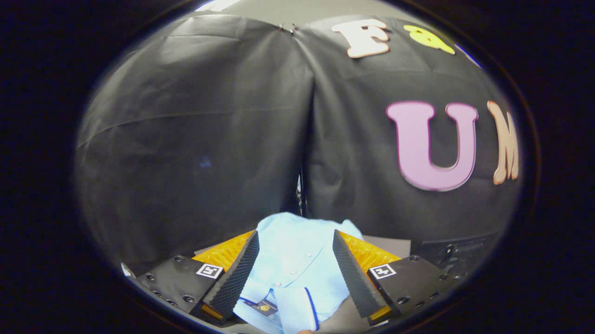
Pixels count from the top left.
From the viewpoint of this photo, the counter @ (x=390, y=243) is 24.7cm away.
The photo places the spot at (x=418, y=189) at a depth of 36.4cm.
The spot at (x=360, y=215) sits 52.3cm from the camera.
As for the spot at (x=399, y=125) and the spot at (x=208, y=256), the farther away is the spot at (x=399, y=125).
The distance between the lens and the spot at (x=269, y=88) is 36.7cm.
Along the camera's viewing axis, the spot at (x=250, y=146) is 36.1cm out.
A string stretched from the spot at (x=304, y=154) to the counter @ (x=390, y=243) would measure 41.6cm.
From the lens, the spot at (x=304, y=154) is about 53.2cm away.
